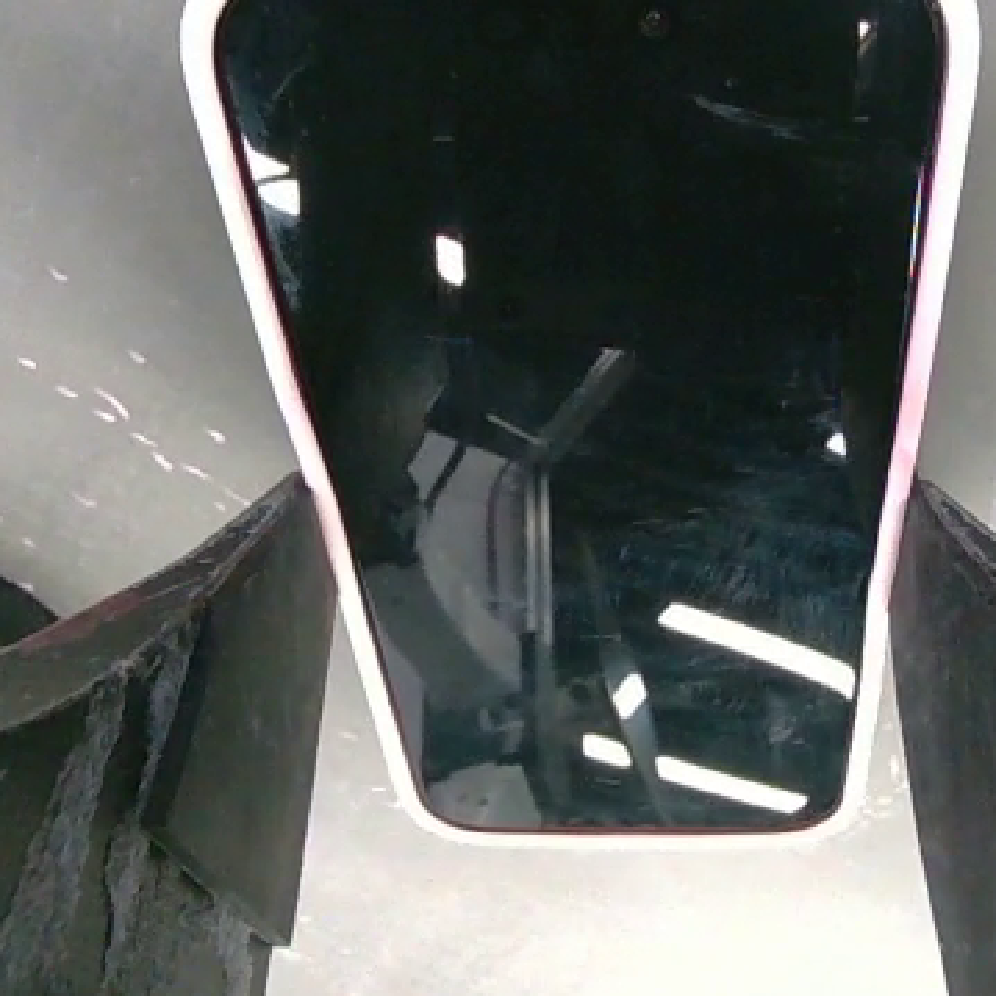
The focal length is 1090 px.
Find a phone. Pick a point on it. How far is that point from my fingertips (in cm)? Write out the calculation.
Where the fingertips would meet: pixel (627, 501), depth ~ 14.9 cm
Phone: pixel (589, 170), depth ~ 11.1 cm
Forward = object depth - fingertip depth = 11.1 - 14.9 = -3.8 cm
Right of the fingertips ~ -0.3 cm
Down from the fingertips ~ -3.9 cm
Straight-line distance = sqrt(forward**2 + right**2 + down**2) = sqrt((-3.8)**2 + (-0.3)**2 + (-3.9)**2) = 5.5 cm
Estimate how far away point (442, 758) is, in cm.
16.7
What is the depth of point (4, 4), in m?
0.126
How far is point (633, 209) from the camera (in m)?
0.114
